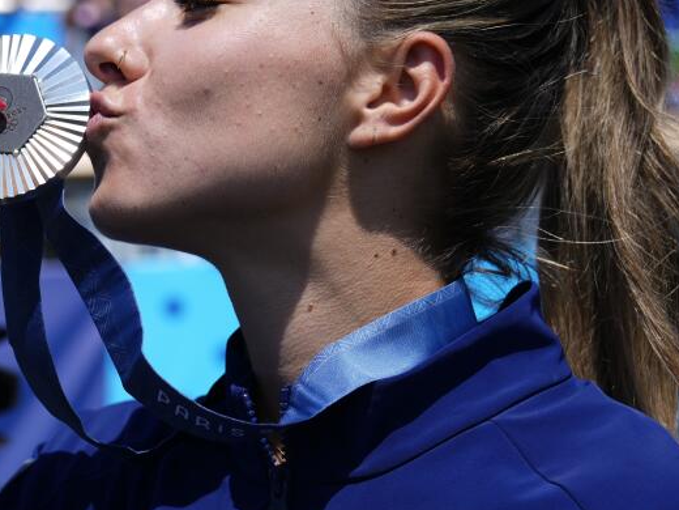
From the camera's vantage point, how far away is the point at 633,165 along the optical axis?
5.63 ft

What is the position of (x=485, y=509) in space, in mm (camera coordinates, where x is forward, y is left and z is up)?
(1327, -133, -231)

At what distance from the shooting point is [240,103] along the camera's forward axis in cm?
150

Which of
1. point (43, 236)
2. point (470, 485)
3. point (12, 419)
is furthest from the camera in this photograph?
point (12, 419)

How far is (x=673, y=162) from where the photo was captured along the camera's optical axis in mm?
1755

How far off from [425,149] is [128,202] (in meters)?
0.35

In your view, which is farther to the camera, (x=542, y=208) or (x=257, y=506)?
(x=542, y=208)

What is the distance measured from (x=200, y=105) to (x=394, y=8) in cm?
25

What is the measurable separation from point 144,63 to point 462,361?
0.46 metres

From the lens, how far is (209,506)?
1462 mm

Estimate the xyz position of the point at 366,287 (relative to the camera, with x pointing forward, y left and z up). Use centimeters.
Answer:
(160, -3, -4)

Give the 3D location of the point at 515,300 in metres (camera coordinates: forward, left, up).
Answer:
(1.52, -0.18, -0.05)

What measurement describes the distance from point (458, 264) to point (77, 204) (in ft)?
16.7

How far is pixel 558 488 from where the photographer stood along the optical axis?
1.32 m

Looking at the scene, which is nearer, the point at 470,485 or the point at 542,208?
the point at 470,485

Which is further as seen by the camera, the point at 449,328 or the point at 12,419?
the point at 12,419

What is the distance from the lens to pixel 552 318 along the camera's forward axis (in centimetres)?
172

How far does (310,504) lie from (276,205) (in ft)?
1.08

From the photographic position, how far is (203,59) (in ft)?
4.92

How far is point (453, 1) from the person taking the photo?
1.64 meters

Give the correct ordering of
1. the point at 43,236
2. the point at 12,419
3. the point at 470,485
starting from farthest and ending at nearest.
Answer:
the point at 12,419, the point at 43,236, the point at 470,485

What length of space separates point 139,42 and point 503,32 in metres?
0.42

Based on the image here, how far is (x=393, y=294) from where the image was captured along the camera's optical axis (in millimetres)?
1612
